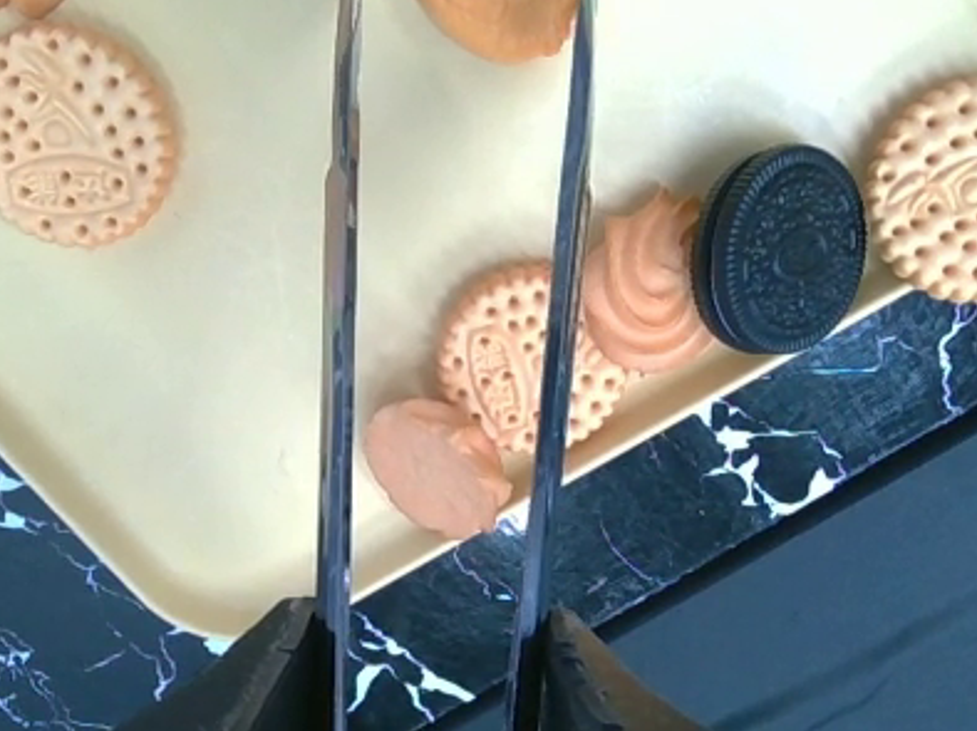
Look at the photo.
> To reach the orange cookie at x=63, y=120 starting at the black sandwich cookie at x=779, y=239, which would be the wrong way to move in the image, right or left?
right
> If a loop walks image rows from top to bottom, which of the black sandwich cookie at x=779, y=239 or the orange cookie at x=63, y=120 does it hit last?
the black sandwich cookie
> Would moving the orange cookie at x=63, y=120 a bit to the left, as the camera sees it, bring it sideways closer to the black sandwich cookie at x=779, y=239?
no
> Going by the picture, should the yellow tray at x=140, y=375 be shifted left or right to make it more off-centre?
left
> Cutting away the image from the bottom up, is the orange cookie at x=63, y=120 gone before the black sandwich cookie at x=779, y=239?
no
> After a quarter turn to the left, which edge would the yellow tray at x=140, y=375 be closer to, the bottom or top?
bottom
